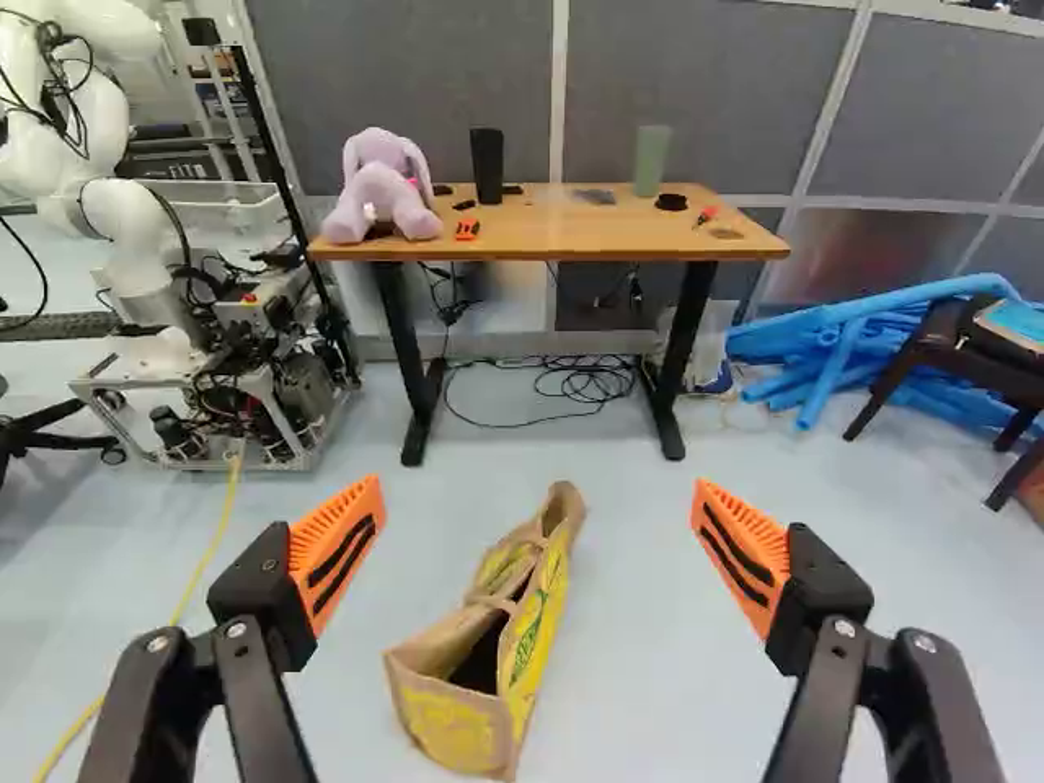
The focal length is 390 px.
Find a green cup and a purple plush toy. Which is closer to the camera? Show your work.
Green cup: at (653, 159), depth ~ 113.6 cm
Purple plush toy: at (379, 183), depth ~ 79.6 cm
Depths: 79.6 < 113.6
Closer: purple plush toy
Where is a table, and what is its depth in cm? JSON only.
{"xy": [571, 240], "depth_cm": 86.7}
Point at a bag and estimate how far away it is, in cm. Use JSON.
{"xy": [537, 638], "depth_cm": 74.4}
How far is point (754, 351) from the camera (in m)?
1.647
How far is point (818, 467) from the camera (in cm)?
128.2
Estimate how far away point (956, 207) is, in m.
1.413
